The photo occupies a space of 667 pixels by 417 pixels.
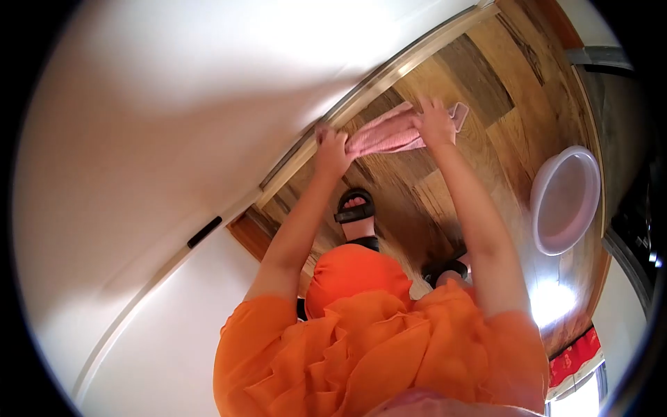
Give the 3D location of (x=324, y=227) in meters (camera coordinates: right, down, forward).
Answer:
(-0.038, 0.042, 0.616)

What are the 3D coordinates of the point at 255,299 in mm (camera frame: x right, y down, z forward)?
(-100, 106, 230)

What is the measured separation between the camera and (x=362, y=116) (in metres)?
0.461

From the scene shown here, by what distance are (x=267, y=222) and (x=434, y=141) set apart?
0.541 m

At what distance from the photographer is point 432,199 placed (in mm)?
515

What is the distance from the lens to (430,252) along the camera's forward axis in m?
0.588

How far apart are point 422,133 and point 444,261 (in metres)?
0.410

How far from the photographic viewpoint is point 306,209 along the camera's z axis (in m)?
0.390

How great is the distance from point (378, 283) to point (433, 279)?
49.7cm

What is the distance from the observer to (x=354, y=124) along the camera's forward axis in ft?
1.551

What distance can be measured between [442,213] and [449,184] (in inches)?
9.22

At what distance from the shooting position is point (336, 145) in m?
0.420

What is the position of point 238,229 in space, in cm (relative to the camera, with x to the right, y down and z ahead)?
(-31.6, 5.4, 62.1)

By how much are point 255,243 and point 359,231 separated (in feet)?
1.111

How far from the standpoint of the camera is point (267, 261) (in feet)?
1.077

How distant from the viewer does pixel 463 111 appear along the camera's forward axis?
0.391 metres

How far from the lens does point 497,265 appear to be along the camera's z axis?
0.680 feet

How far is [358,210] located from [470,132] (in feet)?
1.134
